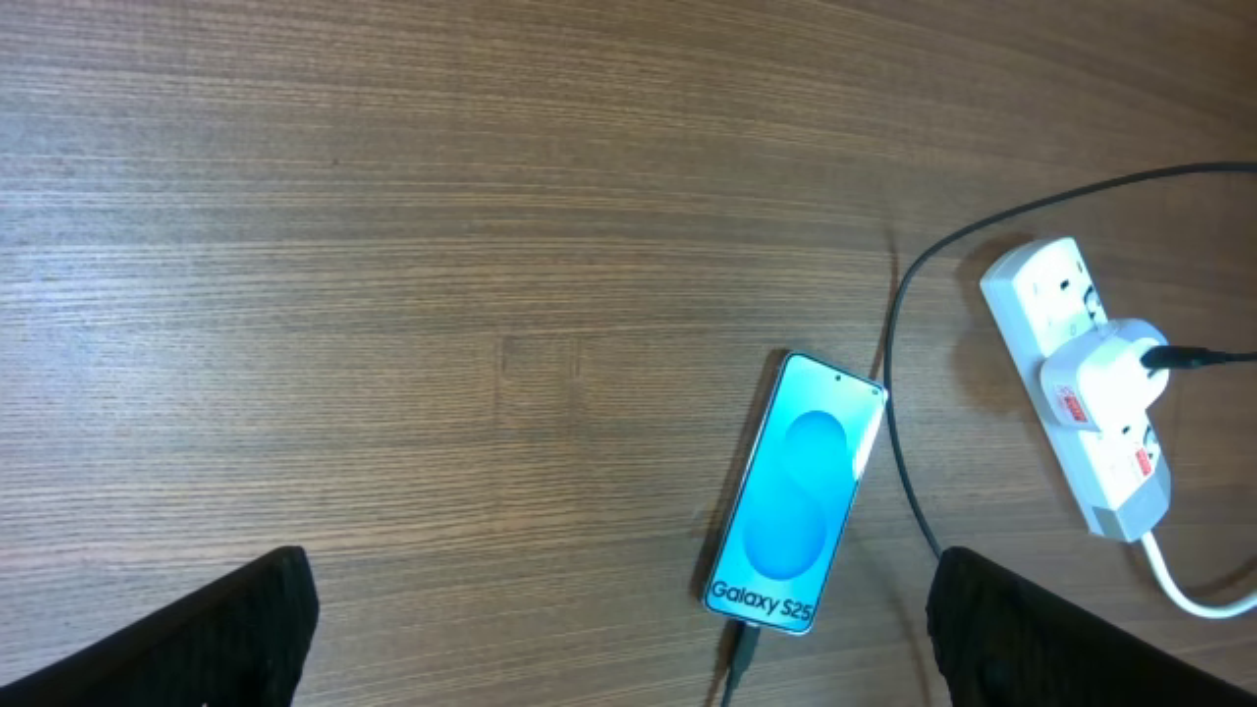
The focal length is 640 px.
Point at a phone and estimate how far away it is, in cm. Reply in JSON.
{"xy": [827, 403], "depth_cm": 35.1}
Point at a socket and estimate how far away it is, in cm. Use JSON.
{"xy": [1041, 293], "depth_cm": 37.4}
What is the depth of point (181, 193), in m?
0.26
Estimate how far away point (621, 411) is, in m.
0.32
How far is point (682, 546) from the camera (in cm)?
33.8
